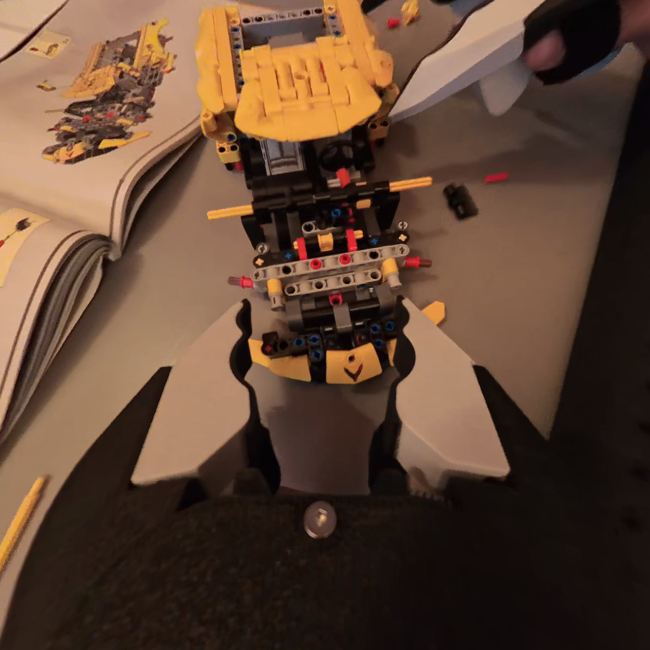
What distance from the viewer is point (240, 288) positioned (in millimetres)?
178

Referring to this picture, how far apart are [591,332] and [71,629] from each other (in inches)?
8.74

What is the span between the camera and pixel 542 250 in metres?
0.180

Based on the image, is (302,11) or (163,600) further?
(302,11)

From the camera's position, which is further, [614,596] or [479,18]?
[479,18]

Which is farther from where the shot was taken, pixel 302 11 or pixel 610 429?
pixel 302 11

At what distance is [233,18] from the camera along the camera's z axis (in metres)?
0.183

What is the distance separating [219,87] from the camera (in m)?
0.159

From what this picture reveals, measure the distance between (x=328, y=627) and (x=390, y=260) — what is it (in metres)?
0.139

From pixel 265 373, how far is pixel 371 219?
0.108 m

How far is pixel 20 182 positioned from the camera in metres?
0.181

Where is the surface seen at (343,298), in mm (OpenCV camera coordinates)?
(10, -15, 152)

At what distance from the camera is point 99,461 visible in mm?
63

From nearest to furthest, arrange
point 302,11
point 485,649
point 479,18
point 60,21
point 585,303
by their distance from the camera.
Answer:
point 485,649 < point 479,18 < point 585,303 < point 302,11 < point 60,21

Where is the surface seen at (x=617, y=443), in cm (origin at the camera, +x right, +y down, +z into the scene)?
(13.7, 5.6, 13.0)

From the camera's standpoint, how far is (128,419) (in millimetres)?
72

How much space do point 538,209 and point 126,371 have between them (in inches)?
11.16

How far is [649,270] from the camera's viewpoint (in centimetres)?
15.4

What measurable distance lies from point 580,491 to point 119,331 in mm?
258

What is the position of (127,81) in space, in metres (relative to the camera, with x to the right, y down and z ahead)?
(-0.161, -0.199, 0.228)

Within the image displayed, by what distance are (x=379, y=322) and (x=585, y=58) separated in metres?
0.163

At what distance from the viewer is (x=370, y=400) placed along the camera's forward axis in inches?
6.19

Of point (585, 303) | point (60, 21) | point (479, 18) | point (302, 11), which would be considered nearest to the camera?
point (479, 18)
